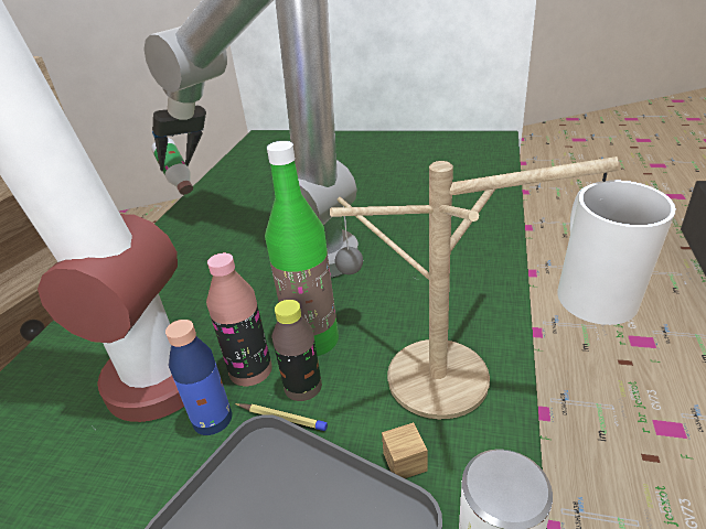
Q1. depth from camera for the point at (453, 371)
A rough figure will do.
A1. 0.67 m.

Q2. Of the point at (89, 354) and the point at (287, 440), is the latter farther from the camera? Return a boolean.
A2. False

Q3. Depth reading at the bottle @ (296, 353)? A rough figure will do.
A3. 0.62 m.

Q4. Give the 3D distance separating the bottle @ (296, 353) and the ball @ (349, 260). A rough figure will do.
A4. 0.15 m.

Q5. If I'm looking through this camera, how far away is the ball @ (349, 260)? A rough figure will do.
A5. 0.71 m.

